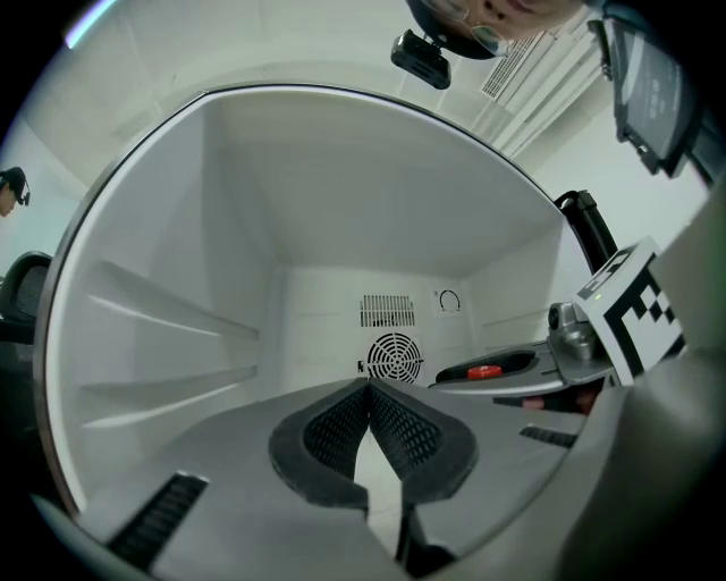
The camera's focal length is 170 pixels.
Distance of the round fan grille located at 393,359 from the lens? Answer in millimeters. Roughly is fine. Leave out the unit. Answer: 235
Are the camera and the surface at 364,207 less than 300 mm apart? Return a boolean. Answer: True
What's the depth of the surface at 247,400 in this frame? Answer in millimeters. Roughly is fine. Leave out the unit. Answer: 141
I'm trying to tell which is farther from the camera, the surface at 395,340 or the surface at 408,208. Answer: surface at 395,340
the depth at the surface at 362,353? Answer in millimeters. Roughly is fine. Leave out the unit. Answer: 227
